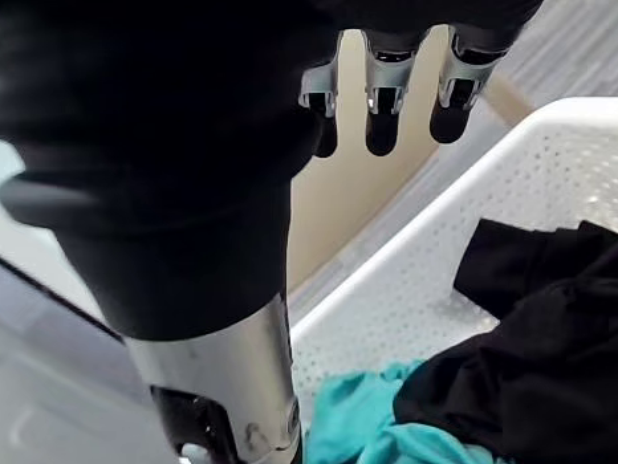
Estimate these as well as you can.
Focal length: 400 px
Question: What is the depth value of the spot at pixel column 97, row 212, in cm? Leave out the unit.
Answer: 5.2

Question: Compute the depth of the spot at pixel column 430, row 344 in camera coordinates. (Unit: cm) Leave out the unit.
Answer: 32.7

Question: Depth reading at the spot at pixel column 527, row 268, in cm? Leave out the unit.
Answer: 27.6

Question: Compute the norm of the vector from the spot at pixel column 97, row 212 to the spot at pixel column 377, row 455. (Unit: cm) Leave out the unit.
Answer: 25.1

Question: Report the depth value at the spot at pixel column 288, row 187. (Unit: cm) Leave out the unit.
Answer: 6.6

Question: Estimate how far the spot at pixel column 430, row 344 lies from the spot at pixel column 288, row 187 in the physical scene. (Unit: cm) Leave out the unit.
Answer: 29.9

